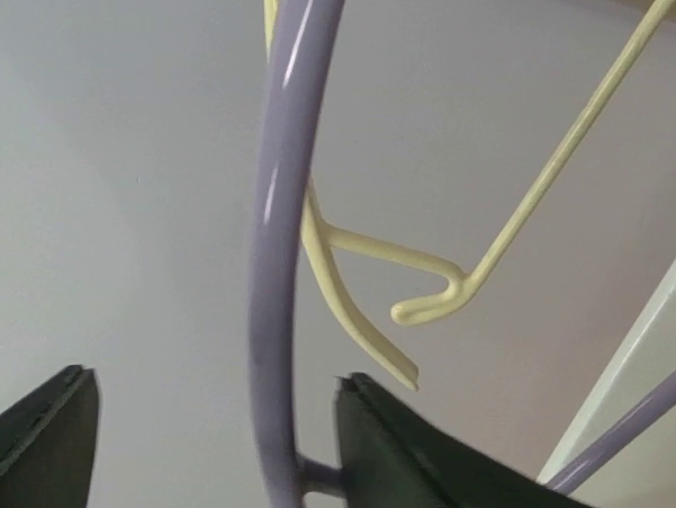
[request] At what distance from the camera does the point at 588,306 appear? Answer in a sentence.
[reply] Measured from the camera, the point at 588,306 is 64 centimetres away.
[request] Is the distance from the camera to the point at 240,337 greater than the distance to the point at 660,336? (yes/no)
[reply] Yes.
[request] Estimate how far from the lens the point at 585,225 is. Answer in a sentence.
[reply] The depth of the point at 585,225 is 61 centimetres.
